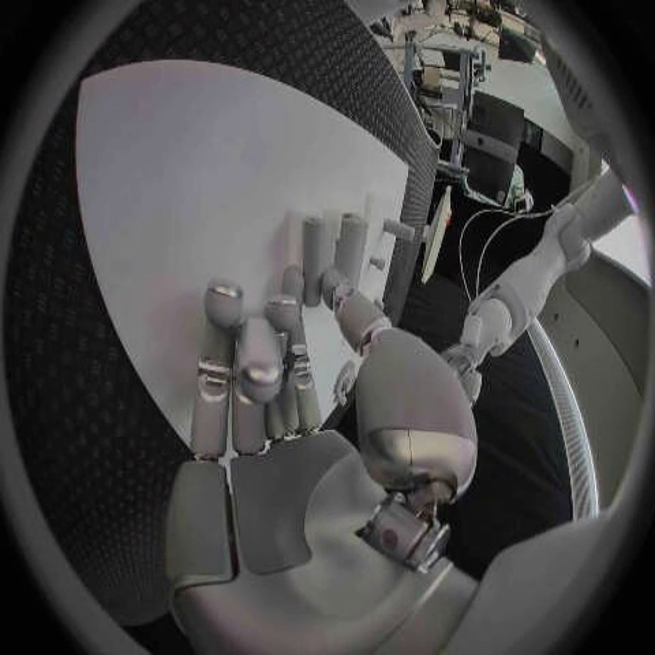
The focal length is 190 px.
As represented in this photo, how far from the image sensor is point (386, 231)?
0.24 m

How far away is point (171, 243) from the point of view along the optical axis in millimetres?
64

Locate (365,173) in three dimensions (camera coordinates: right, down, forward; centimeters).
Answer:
(4.4, -13.0, 16.5)

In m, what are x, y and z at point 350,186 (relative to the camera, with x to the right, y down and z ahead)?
(0.026, -0.108, 0.154)

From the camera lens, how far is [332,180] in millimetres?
135

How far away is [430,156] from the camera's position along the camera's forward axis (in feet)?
1.25

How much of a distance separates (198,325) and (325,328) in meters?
0.14

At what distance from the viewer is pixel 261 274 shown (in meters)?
0.12

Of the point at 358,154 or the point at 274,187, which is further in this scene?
the point at 358,154

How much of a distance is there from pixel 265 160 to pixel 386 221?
197 millimetres

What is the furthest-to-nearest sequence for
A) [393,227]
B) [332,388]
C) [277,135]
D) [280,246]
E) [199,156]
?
[332,388], [393,227], [280,246], [277,135], [199,156]

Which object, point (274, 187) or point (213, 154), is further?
point (274, 187)

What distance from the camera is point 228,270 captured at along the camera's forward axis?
0.315ft

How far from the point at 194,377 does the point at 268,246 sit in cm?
8.4

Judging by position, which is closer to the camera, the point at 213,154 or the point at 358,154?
the point at 213,154

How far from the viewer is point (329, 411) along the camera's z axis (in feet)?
1.20

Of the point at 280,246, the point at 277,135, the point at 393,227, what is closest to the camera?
the point at 277,135

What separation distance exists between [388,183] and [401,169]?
0.216ft

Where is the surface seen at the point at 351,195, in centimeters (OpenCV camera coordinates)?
(2.8, -10.4, 16.2)

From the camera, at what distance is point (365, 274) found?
248 millimetres

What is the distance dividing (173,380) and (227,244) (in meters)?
0.07

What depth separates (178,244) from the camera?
6.7 centimetres

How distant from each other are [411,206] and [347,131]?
1.055 ft
